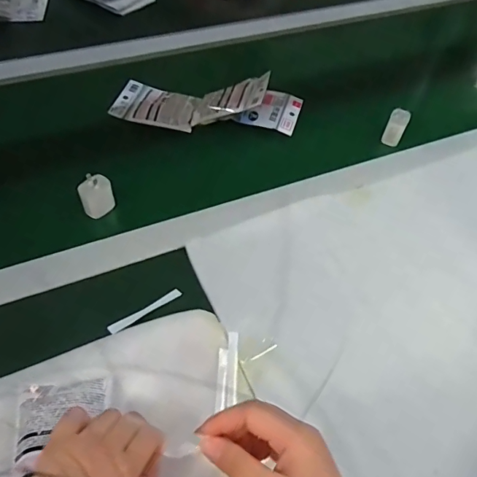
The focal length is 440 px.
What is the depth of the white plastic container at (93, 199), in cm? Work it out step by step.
Edge pixels: (88, 173), (103, 216)
Physical size: about 6.4 cm
Size in the image = sqrt((103 - 88)^2 + (216 - 173)^2) = 46 px
Distance from the camera = focal length * physical size / size in the image = 440 * 6.4 / 46 = 61.2 cm
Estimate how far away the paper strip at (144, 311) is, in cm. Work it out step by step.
Edge pixels: (109, 332), (181, 291)
Physical size: about 9.7 cm
Size in the image = sqrt((181 - 109)^2 + (332 - 291)^2) = 83 px
Distance from the camera = focal length * physical size / size in the image = 440 * 9.7 / 83 = 51.4 cm
